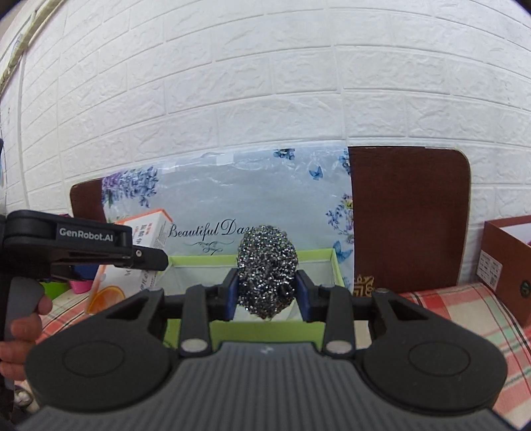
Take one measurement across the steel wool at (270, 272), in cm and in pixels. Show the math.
True size ≈ 3.2 cm
Opposite edges: (238, 272), (296, 272)
Size in pixels = 296 - 238 = 58 px
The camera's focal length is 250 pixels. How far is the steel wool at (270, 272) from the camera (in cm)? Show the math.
Depth = focal length · true size / size in pixels = 250 · 3.2 / 58 = 13.8 cm
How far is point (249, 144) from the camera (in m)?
0.380
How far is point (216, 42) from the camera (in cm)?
33.8
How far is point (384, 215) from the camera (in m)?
0.343
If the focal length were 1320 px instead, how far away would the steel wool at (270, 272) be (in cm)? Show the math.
Depth = focal length · true size / size in pixels = 1320 · 3.2 / 58 = 72.8 cm
